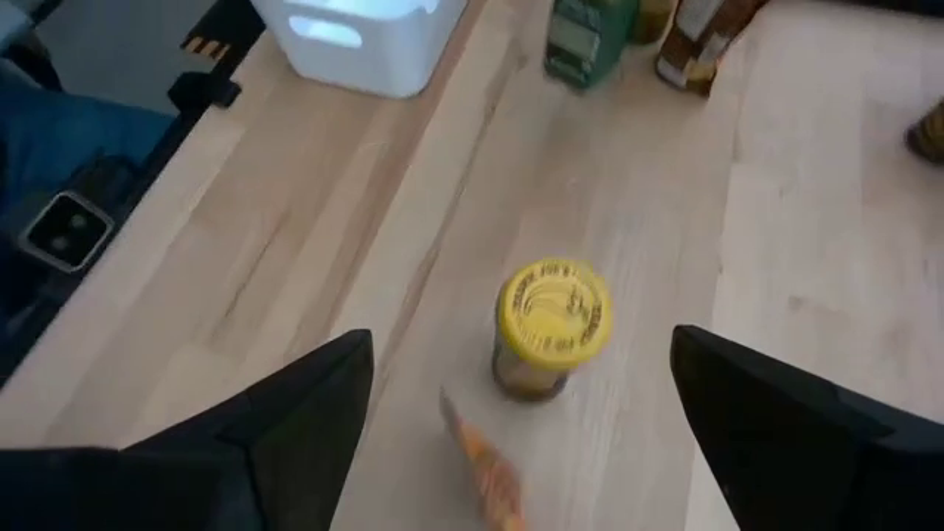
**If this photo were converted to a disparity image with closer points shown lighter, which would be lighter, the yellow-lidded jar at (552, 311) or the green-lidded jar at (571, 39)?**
the yellow-lidded jar

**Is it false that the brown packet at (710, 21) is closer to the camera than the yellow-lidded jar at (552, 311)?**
yes

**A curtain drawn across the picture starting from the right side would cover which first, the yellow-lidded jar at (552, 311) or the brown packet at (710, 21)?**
the brown packet

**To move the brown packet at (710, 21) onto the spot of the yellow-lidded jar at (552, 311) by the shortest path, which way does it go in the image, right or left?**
left

